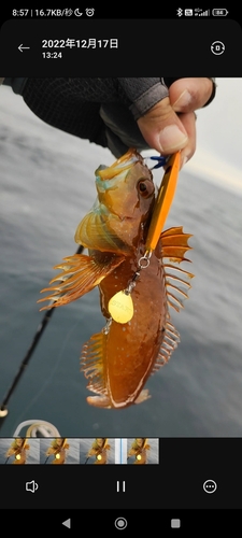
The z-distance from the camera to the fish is 26cm.
